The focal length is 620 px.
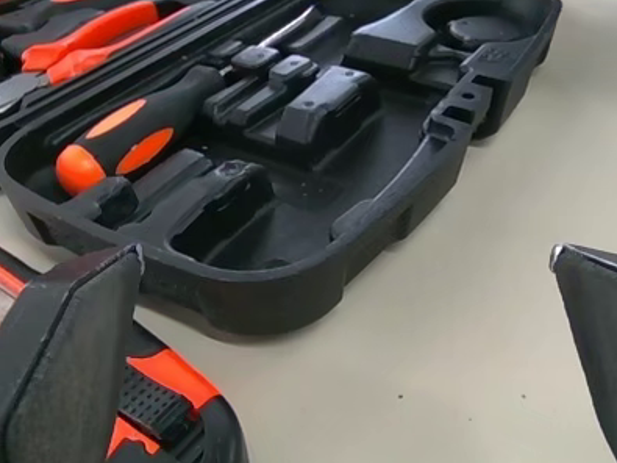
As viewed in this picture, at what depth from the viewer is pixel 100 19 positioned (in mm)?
294

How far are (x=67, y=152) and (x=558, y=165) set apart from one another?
18.1cm

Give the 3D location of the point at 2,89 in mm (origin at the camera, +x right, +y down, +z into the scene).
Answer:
(-129, -60, 258)

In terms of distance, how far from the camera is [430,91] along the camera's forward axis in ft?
0.856

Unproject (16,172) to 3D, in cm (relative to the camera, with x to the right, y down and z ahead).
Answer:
(-10.3, -2.1, 21.5)

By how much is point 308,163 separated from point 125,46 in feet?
0.361

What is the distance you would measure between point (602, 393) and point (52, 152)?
204 mm

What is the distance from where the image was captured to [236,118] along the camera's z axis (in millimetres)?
244

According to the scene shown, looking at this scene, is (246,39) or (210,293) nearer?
(210,293)

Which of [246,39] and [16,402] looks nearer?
[16,402]

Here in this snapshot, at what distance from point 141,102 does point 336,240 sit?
0.111m

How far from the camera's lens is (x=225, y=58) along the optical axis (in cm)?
27.4

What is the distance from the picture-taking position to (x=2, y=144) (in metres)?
0.229

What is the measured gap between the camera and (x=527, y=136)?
0.251 metres

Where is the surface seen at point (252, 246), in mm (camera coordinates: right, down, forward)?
(-19, 5, 205)

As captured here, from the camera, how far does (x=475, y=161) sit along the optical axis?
0.791ft

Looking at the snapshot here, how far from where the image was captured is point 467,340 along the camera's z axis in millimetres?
174

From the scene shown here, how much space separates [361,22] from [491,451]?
0.242 m

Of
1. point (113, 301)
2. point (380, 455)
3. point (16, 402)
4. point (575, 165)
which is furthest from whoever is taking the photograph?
point (575, 165)

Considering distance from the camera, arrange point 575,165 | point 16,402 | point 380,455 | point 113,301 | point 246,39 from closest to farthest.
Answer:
1. point 16,402
2. point 113,301
3. point 380,455
4. point 575,165
5. point 246,39

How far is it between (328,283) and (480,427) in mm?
53

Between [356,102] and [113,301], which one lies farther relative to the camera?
[356,102]

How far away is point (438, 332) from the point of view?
6.99 inches
